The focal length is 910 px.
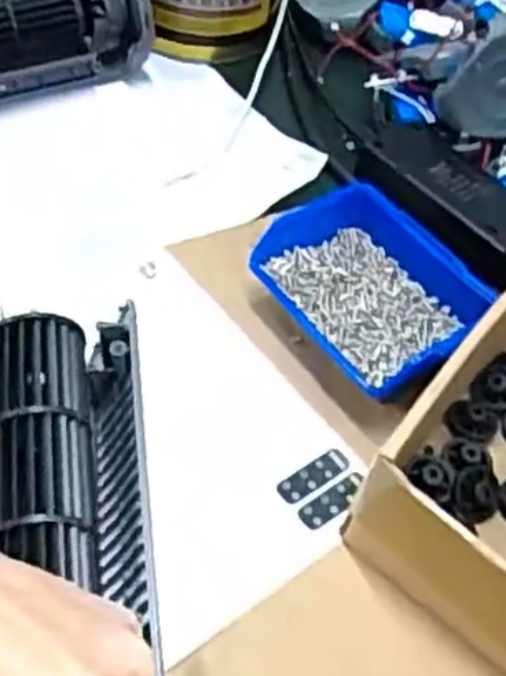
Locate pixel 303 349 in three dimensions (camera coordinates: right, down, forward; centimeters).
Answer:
(2.6, 0.5, 47.7)

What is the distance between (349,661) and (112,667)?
164mm

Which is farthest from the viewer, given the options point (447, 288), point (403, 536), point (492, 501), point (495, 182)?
point (495, 182)

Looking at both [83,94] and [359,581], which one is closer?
[359,581]

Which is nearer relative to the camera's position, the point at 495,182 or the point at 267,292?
the point at 267,292

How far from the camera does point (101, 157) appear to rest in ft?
1.936

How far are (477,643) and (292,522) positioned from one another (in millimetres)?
89

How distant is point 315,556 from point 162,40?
36.5 centimetres

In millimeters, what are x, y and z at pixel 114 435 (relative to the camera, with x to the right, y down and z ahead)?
(-62, 43, 415)

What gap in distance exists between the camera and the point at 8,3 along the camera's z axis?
0.540 metres

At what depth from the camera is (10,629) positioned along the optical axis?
0.817 ft

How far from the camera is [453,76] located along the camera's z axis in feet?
1.836

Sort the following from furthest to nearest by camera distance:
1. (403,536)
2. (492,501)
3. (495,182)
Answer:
(495,182), (492,501), (403,536)

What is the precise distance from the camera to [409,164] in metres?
0.545

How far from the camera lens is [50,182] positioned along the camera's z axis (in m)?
0.596

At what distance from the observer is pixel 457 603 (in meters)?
0.385

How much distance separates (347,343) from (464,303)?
0.067 meters

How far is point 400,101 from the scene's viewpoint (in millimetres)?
583

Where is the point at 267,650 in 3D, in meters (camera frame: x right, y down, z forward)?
(0.005, 0.124, 0.383)

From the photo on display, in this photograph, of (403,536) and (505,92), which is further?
(505,92)

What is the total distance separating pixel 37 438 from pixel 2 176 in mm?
282

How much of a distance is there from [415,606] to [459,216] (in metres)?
0.216

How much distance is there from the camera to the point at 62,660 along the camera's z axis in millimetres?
242
